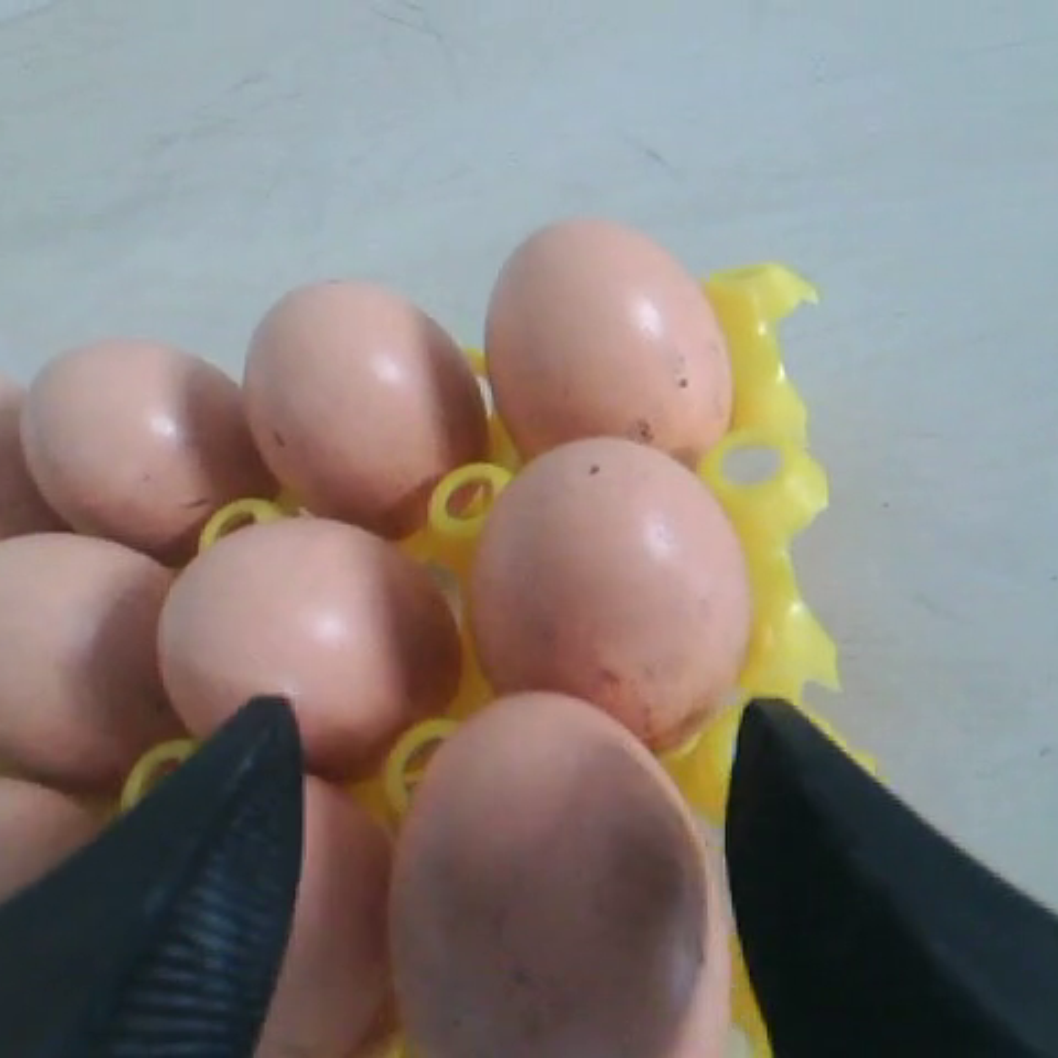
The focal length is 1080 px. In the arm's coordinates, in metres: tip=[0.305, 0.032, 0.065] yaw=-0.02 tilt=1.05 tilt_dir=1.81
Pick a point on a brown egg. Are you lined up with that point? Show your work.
Brown egg: pixel (549, 907)
Spot straight below the gripper: (538, 787)
Gap right in the picture ≈ 0.000 m
Gap up in the picture ≈ -0.013 m
Picture right, in the arm's axes = (cos(yaw), sin(yaw)) = (cos(-0.02), sin(-0.02)) = (1.000, -0.020)
Picture up, in the arm's axes = (-sin(yaw), cos(yaw)) = (0.020, 1.000)
Move = gap right × picture right + gap up × picture up = 0.000 × (1.000, -0.020) + (-0.013) × (0.020, 1.000) = (0.000, -0.013) m
Goal = tip + move = (0.305, 0.032) + (0.000, -0.013) = (0.305, 0.019) m
Distance to move = √(0.000² + (-0.013)²) = 0.013 m
Lined up (within 0.02 m)? 0.013 < 0.02, so yes
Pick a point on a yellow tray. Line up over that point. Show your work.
Yellow tray: pixel (772, 474)
Spot straight below the gripper: (538, 787)
Gap right in the picture ≈ 0.028 m
Gap up in the picture ≈ 0.061 m
Picture right, in the arm's axes = (cos(yaw), sin(yaw)) = (cos(-0.02), sin(-0.02)) = (1.000, -0.020)
Picture up, in the arm's axes = (-sin(yaw), cos(yaw)) = (0.020, 1.000)
Move = gap right × picture right + gap up × picture up = 0.028 × (1.000, -0.020) + 0.061 × (0.020, 1.000) = (0.029, 0.060) m
Goal = tip + move = (0.305, 0.032) + (0.029, 0.060) = (0.334, 0.092) m
Distance to move = √(0.029² + 0.060²) = 0.067 m
Lined up already (within 0.02 m)? 0.067 ≥ 0.02, so no
